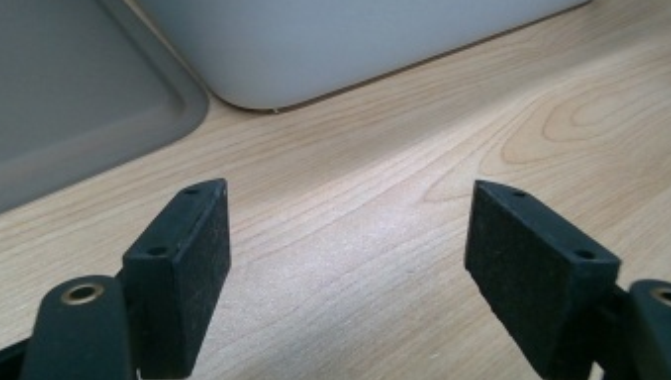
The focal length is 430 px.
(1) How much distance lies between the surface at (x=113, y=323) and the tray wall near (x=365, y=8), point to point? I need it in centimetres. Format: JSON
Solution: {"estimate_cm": 15.7}
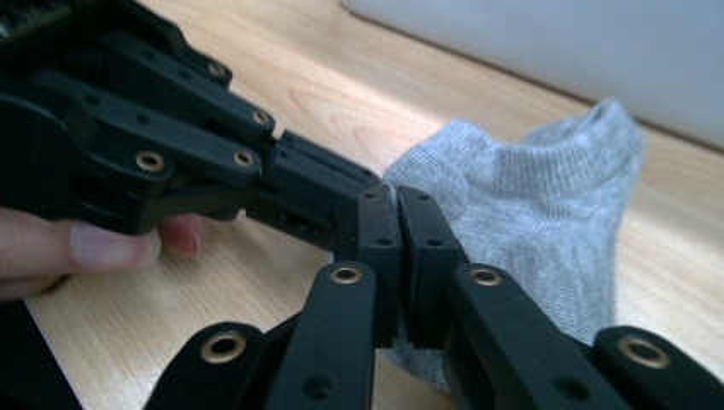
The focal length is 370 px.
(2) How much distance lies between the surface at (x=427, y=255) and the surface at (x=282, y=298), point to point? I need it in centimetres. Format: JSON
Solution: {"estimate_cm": 7.4}
